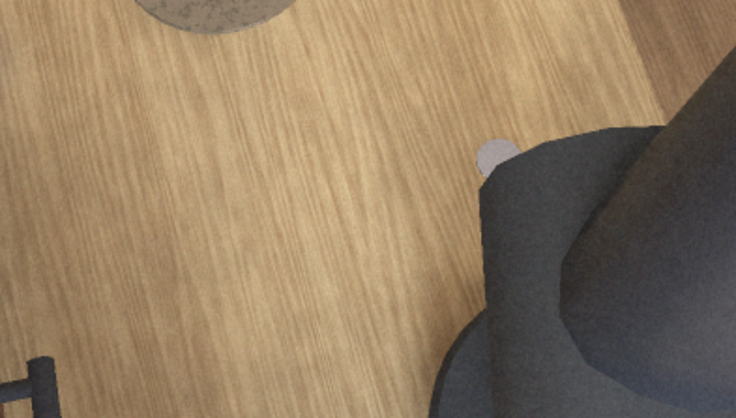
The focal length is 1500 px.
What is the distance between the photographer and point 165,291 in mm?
696

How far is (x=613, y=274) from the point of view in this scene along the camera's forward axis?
43.6cm

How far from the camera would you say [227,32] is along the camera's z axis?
746 mm

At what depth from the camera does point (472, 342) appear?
65.1 cm

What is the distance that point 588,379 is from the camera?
469 millimetres

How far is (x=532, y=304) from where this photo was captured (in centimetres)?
49.1
